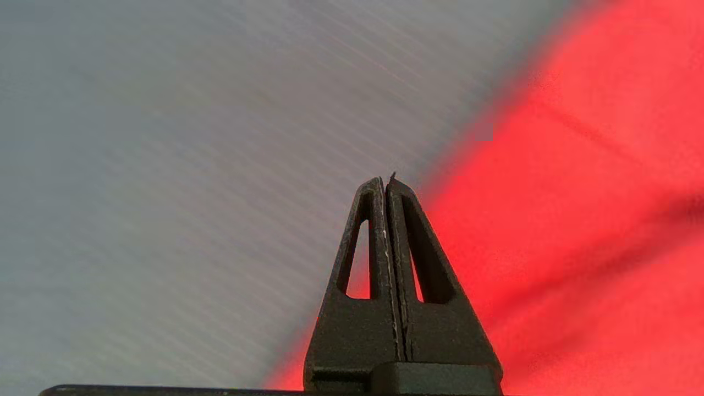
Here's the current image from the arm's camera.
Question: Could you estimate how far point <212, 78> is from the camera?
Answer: 8.4 inches

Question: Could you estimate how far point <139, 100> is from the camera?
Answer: 8.4 inches

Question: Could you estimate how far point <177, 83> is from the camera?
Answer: 8.4 inches

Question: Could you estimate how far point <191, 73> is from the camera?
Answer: 8.4 inches

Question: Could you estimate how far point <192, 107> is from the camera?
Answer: 8.4 inches

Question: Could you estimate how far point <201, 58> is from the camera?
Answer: 8.4 inches

